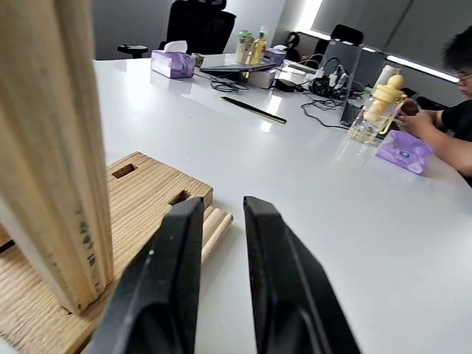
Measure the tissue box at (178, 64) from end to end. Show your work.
True span ≈ 14.3 cm
Edges: (151, 63), (194, 66)
Span in the image = √((194 − 151)² + (66 − 63)²) = 43 px
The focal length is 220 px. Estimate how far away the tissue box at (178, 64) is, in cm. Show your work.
Distance = focal length × true span / span in the image = 220 × 14.3 / 43 = 73.2 cm
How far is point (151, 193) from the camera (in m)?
0.276
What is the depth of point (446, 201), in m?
0.508
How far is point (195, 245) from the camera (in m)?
0.083
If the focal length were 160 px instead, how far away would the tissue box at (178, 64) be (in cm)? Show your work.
Distance = focal length × true span / span in the image = 160 × 14.3 / 43 = 53.2 cm
